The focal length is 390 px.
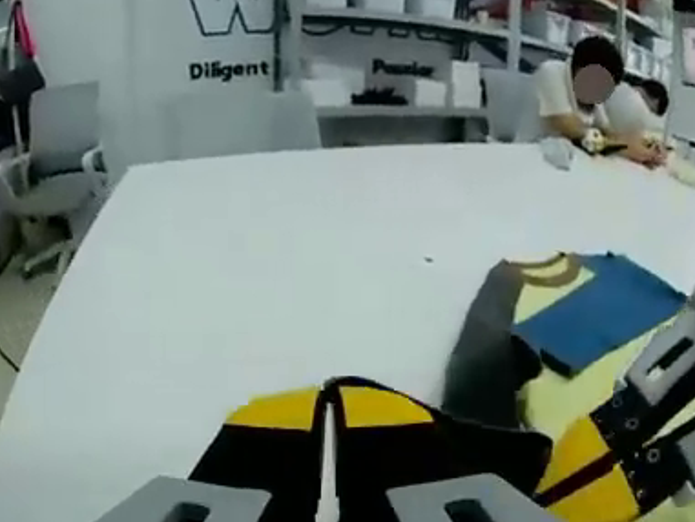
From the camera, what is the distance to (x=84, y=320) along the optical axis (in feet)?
1.15

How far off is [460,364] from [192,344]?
249 millimetres

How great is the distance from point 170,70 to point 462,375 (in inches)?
98.92

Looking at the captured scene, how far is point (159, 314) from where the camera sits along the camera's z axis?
379 millimetres

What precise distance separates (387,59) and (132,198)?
246.2 centimetres

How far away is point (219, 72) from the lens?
2.21m

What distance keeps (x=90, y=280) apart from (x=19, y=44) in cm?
214.0

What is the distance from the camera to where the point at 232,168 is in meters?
0.83

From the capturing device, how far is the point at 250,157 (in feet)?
2.99

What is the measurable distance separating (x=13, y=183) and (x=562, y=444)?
227.1 cm

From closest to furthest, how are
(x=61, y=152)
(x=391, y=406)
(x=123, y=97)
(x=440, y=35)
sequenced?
(x=391, y=406), (x=61, y=152), (x=123, y=97), (x=440, y=35)

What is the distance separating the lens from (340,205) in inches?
25.95

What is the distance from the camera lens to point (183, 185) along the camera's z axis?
2.391 ft

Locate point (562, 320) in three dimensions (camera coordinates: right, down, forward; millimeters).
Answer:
(239, 71, 381)

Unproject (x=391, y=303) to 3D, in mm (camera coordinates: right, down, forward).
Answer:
(48, 47, 423)

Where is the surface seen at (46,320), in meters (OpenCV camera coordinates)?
(-0.334, 0.079, 0.337)

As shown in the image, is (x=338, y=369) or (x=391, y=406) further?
(x=338, y=369)

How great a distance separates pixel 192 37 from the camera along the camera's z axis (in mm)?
2031

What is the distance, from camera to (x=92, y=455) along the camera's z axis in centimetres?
22.0

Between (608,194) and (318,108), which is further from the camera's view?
(318,108)

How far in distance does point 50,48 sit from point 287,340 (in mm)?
2380

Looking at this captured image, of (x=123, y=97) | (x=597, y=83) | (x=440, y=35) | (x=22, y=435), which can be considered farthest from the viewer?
(x=440, y=35)

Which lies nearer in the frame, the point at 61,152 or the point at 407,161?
the point at 407,161
